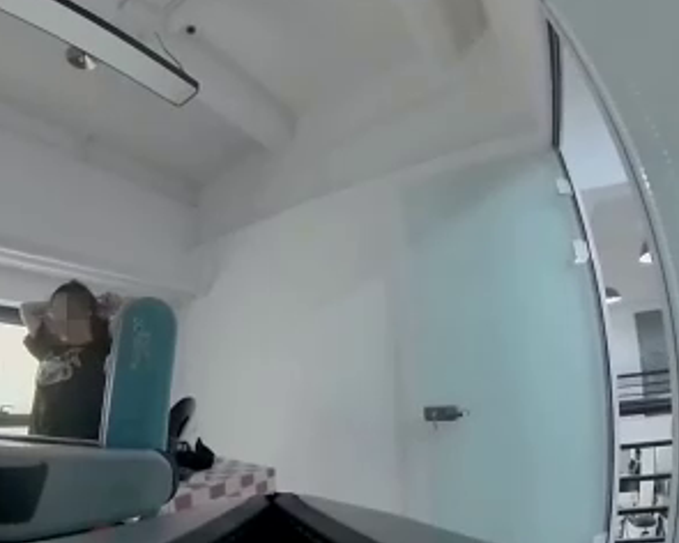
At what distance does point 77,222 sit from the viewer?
2.238 metres

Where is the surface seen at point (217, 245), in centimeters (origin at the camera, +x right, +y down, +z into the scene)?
(-112.8, -26.8, 310.4)

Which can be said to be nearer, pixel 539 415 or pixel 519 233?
pixel 539 415

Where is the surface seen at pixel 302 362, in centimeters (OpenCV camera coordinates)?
(-24.6, 62.2, 230.0)

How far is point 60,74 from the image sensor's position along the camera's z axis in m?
1.887

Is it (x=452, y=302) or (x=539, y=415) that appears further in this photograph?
(x=452, y=302)

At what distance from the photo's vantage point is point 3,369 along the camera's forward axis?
1.811m

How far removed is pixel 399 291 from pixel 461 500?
1.232m

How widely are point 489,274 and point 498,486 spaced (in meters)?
1.111

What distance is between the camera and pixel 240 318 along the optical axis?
270.7 centimetres

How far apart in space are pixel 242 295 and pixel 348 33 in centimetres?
219.2

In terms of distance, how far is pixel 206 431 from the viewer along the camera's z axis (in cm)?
255.1

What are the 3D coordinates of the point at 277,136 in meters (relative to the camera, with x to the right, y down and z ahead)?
(-0.499, -1.152, 2.857)

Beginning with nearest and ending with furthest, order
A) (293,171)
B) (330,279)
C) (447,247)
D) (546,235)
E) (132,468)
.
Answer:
(132,468) < (546,235) < (447,247) < (330,279) < (293,171)

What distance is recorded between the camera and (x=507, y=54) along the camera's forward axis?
2133 millimetres

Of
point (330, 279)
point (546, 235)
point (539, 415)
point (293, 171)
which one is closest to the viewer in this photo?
point (539, 415)

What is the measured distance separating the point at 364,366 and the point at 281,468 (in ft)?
3.120

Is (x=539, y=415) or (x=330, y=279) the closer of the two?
(x=539, y=415)

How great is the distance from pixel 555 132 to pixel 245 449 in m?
2.892

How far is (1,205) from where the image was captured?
1727 mm

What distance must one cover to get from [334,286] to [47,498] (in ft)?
7.467

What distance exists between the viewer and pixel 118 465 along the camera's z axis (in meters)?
0.088

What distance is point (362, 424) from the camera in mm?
1961
